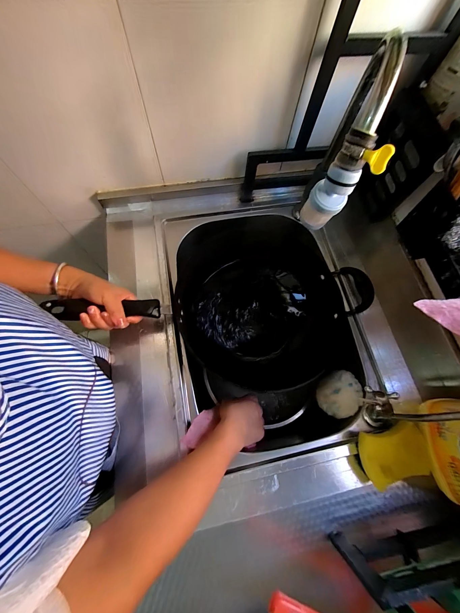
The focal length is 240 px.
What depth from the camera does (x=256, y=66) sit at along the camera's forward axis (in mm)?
354

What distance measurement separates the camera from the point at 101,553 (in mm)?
218

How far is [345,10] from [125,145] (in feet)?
1.159

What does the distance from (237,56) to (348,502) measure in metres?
0.677

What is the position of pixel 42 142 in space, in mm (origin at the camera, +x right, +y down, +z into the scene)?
(-304, -266, 395)

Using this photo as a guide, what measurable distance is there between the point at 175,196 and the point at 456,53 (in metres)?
0.486

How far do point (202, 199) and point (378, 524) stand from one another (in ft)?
2.158

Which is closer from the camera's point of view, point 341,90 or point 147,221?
point 341,90

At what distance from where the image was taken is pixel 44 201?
488 millimetres

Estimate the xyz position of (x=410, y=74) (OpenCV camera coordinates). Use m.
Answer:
(0.279, -0.359, 0.376)

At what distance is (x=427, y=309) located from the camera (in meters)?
0.274

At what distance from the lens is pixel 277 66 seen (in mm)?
356

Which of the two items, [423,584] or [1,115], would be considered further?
[1,115]

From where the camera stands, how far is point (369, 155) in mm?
237

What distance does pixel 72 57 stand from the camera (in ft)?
1.001

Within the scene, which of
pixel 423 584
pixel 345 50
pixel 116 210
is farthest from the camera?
pixel 116 210

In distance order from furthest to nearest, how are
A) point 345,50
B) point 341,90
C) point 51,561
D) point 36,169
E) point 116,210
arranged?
point 116,210, point 36,169, point 341,90, point 345,50, point 51,561

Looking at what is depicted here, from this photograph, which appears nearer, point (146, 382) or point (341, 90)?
point (341, 90)

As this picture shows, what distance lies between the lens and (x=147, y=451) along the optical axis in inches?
19.44

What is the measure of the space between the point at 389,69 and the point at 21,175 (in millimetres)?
561

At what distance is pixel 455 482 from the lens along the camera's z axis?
1.109 ft

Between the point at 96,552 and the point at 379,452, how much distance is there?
1.235 feet

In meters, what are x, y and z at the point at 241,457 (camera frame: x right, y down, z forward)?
(0.019, 0.242, 0.391)
